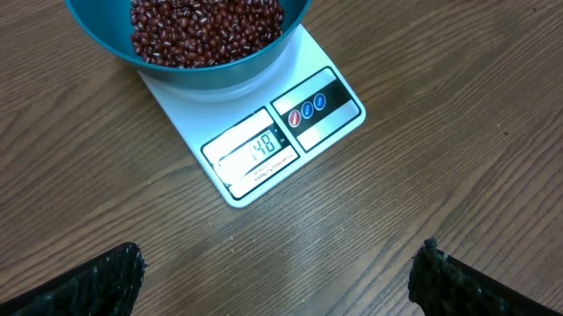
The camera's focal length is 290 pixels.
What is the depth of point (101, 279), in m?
0.075
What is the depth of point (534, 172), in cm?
27.9
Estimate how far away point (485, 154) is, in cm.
28.0
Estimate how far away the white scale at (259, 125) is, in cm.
26.3
